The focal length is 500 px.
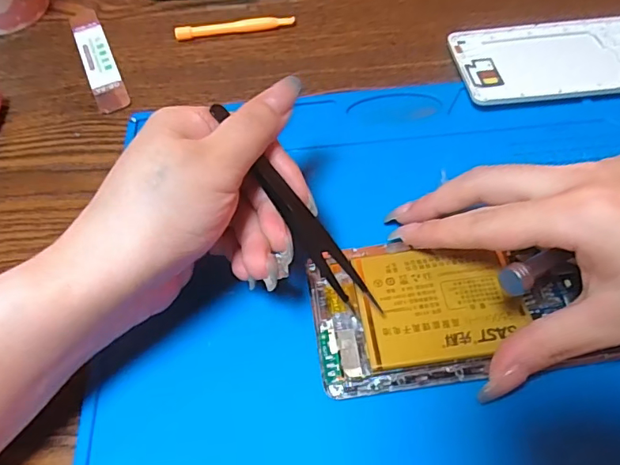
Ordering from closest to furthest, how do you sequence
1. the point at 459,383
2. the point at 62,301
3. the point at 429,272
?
1. the point at 62,301
2. the point at 459,383
3. the point at 429,272

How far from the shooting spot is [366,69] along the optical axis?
0.329 m

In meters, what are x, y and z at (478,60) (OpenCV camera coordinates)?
(0.107, -0.109, 0.318)

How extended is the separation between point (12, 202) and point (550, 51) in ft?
1.120

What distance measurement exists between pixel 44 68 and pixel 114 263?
246 mm

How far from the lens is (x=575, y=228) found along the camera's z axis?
0.599ft

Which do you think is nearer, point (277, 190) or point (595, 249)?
point (595, 249)

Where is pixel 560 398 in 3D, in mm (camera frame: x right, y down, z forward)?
(105, 70, 211)

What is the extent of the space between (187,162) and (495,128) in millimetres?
192

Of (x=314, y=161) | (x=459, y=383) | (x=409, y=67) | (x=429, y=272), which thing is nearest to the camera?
(x=459, y=383)

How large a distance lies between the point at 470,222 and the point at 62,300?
159 millimetres

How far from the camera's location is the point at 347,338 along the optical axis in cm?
22.4

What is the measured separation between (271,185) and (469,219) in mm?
86

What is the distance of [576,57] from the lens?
0.317 metres

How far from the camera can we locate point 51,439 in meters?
0.218

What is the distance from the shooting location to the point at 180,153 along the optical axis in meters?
0.187

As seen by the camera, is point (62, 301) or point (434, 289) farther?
point (434, 289)

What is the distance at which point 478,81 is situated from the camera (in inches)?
12.06

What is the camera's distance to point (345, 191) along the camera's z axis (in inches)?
10.97

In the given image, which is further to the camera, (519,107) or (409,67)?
(409,67)

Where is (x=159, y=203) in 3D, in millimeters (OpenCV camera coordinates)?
(-54, -10, 180)

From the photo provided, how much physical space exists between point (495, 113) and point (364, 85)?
0.082m

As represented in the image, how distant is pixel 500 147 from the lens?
28.8 cm
